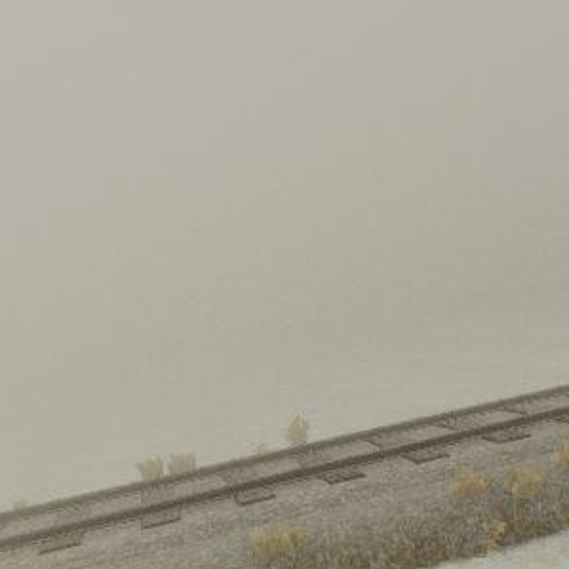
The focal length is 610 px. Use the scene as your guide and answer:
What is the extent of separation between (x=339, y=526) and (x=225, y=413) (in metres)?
18.6

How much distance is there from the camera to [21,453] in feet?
76.8

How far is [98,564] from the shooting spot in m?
7.44

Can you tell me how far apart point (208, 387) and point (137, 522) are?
27.0 m

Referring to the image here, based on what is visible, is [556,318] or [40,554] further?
[556,318]

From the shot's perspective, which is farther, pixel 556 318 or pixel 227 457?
pixel 556 318

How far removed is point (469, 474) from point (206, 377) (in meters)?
34.9

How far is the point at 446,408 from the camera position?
19365 millimetres

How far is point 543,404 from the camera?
38.8ft

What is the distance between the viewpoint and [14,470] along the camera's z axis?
20432 mm

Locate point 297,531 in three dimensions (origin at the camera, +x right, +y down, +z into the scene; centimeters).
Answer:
(16, 308, 711)

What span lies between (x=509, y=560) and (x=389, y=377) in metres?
21.4

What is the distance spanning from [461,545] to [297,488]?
2567 millimetres

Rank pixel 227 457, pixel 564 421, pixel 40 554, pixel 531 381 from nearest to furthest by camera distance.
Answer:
pixel 40 554 → pixel 564 421 → pixel 227 457 → pixel 531 381

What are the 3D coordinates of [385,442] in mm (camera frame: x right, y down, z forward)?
(1787, 2905, 10644)

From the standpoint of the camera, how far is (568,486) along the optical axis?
26.2ft

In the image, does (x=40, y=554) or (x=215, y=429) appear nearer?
(x=40, y=554)

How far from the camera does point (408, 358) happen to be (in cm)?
3377

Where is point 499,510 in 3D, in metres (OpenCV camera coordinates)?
(2.78, 2.99, 7.67)

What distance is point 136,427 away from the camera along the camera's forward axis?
25.7 m

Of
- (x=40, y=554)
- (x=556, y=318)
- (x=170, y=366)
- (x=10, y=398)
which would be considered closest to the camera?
(x=40, y=554)
